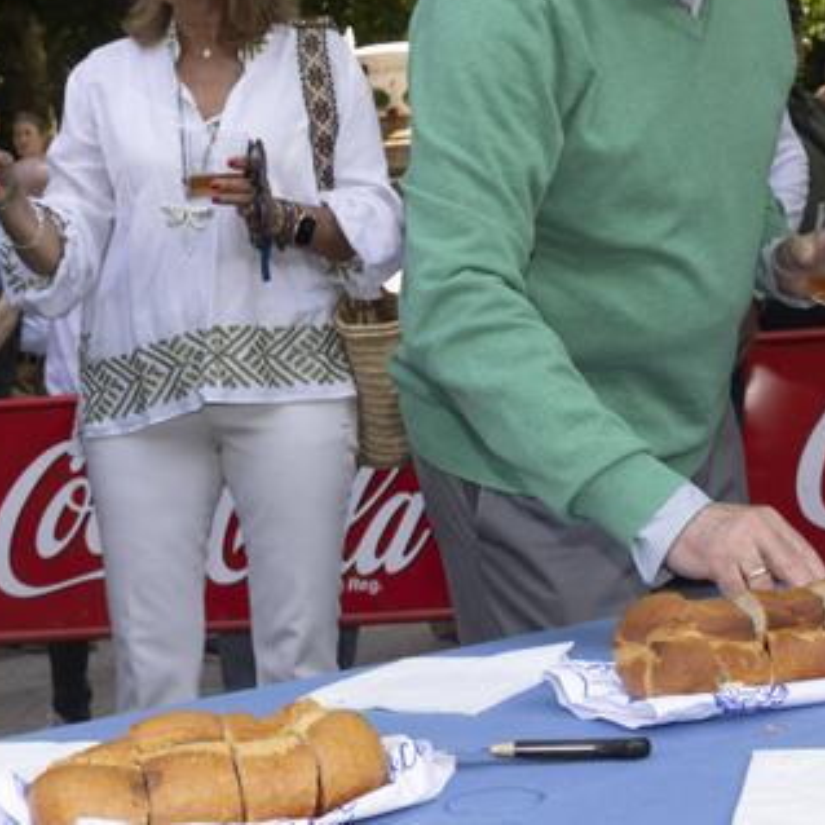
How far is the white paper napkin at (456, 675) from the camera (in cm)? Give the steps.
Edges: (311, 693), (552, 668)
True size ≈ 27.7 cm
Apparent size = √((552 - 311)² + (693 - 668)²) = 242 px
Focal length ≈ 2380 px
Distance from the camera = focal length · true size / apparent size = 2380 · 27.7 / 242 = 272.4 cm
